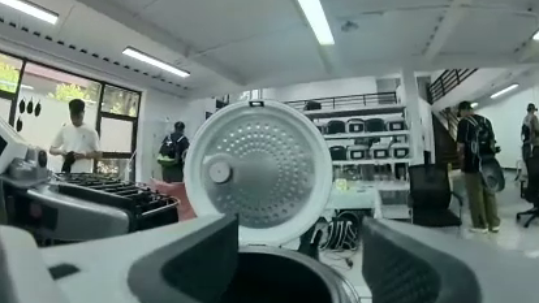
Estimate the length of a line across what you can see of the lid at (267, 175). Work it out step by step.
Actual size ≈ 27.1 cm
Endpoints: (198, 128), (323, 214)
Apparent size = sqrt((323 - 198)^2 + (214 - 128)^2) = 152 px
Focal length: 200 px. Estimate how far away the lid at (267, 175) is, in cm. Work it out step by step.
Depth = focal length * actual size / apparent size = 200 * 27.1 / 152 = 35.7 cm
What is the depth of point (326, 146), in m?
0.344
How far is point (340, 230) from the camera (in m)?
2.096
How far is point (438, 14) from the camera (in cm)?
212.1
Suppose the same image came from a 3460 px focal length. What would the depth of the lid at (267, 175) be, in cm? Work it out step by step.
Depth = focal length * actual size / apparent size = 3460 * 27.1 / 152 = 616.9 cm
